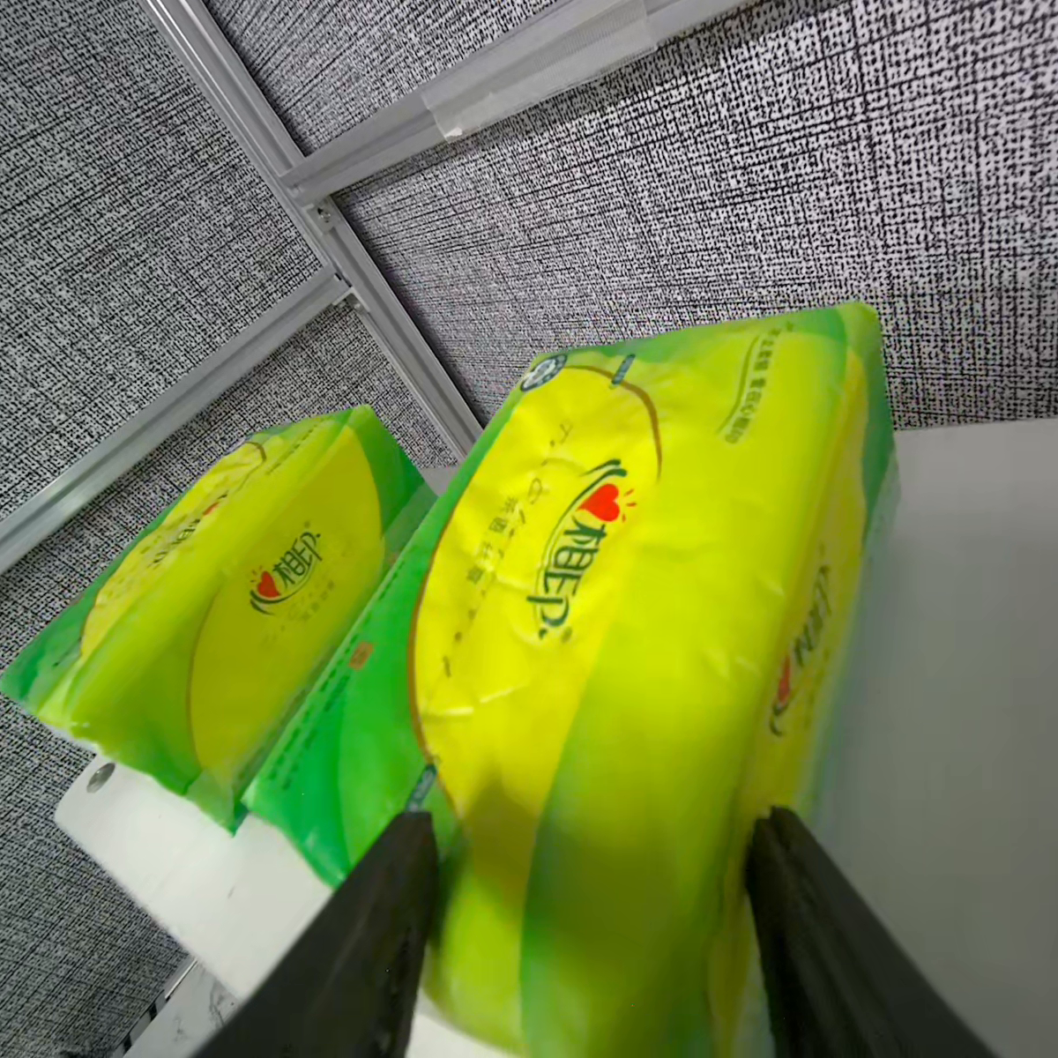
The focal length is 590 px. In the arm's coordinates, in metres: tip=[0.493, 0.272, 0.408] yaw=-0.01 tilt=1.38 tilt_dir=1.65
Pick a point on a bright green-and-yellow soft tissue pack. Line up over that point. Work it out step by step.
Bright green-and-yellow soft tissue pack: pixel (171, 670)
Going straight down, the gripper lands at: (596, 851)
Offset right in the picture ≈ -0.136 m
Offset up in the picture ≈ 0.068 m
Picture right, in the arm's axes = (cos(yaw), sin(yaw)) = (cos(-0.01), sin(-0.01)) = (1.000, -0.010)
Picture up, in the arm's axes = (-sin(yaw), cos(yaw)) = (0.010, 1.000)
Move = offset right · picture right + offset up · picture up = -0.136 · (1.000, -0.010) + 0.068 · (0.010, 1.000) = (-0.135, 0.069) m
Target = tip + move = (0.493, 0.272) + (-0.135, 0.069) = (0.358, 0.341) m
Distance to move = √((-0.135)² + 0.069²) = 0.152 m
Lined up before the move (within 0.02 m)? 0.152 ≥ 0.02, so no
